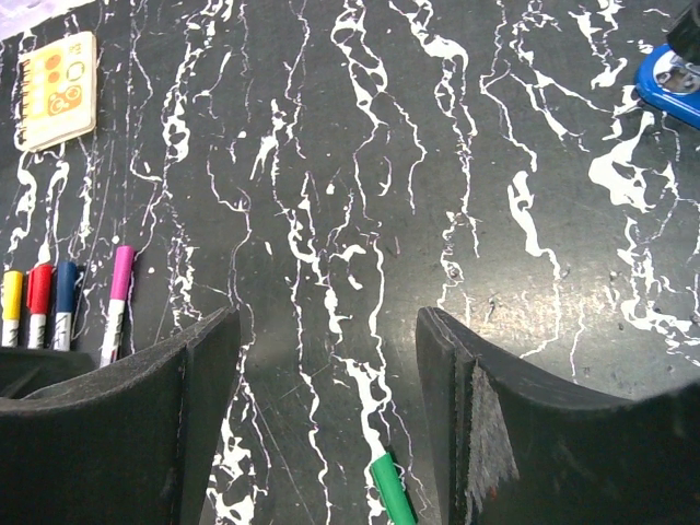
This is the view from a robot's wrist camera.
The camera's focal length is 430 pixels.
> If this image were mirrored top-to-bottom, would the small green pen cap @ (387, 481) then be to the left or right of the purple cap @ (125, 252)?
right
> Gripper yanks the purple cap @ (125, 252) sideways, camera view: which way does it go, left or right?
right
